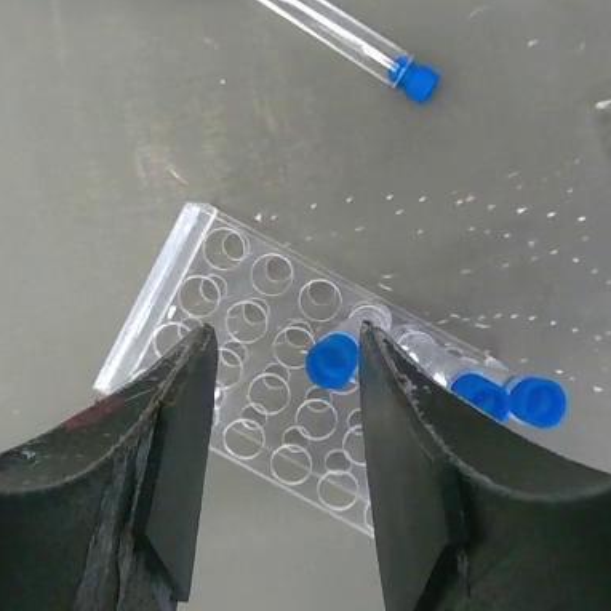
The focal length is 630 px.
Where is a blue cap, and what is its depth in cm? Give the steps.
Pixel: (330, 362)
Edges: (332, 333), (332, 389)
Apparent size = 389 - 333 = 56 px
Real size ≈ 1.4 cm
Distance from the camera = focal length * real size / apparent size = 630 * 1.4 / 56 = 15.8 cm
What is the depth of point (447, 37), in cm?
24.1
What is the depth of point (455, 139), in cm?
24.3
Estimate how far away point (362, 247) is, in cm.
24.8
